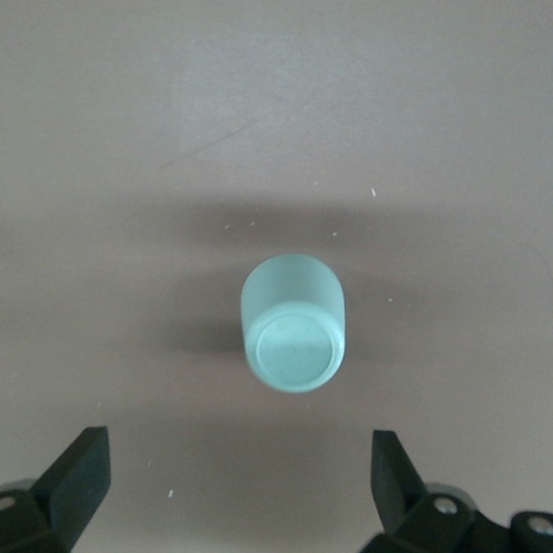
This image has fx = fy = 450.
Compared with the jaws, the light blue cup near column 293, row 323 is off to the right.
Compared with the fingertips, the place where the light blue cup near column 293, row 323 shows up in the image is higher.
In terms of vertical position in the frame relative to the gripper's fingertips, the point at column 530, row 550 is further down.
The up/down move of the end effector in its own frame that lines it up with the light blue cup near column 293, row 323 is 25 mm up.
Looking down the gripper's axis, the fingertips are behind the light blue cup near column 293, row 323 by 88 mm.
